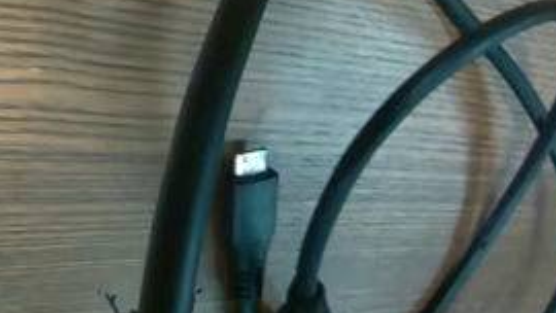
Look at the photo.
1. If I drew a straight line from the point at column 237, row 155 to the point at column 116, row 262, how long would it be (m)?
0.044 m
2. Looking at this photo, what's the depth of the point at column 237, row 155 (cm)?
18.6 cm
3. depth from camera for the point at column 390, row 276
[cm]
24.2 cm
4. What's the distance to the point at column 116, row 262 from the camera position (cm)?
17.7 cm
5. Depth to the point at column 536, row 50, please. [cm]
25.1 cm
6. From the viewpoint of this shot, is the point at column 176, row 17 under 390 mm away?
yes
